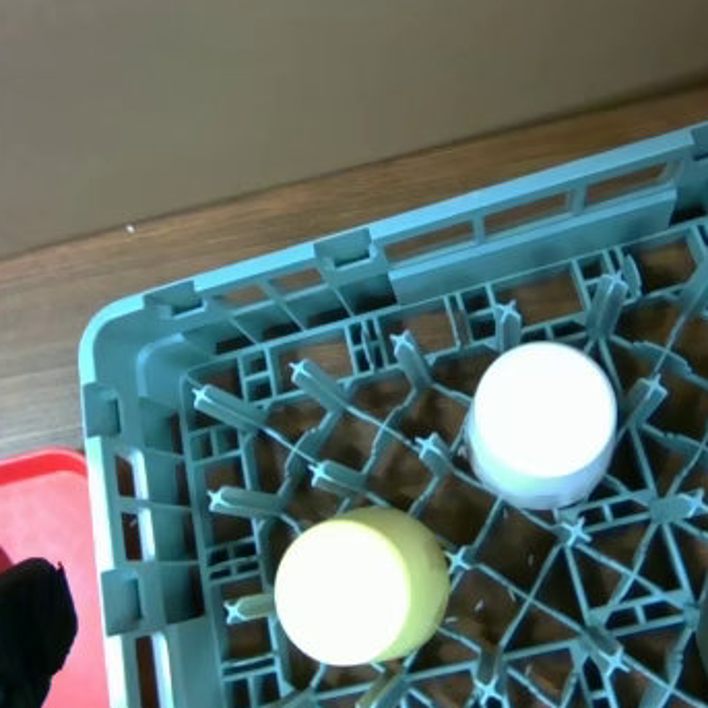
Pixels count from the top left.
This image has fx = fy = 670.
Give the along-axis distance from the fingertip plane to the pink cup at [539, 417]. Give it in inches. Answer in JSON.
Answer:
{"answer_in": 6.6}
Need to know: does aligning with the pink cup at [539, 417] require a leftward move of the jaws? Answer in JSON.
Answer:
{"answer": false}
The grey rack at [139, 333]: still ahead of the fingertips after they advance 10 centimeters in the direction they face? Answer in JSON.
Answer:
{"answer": true}
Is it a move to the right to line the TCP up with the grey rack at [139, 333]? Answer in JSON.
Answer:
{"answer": false}
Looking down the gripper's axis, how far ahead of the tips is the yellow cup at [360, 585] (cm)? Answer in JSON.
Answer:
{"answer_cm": 13.4}
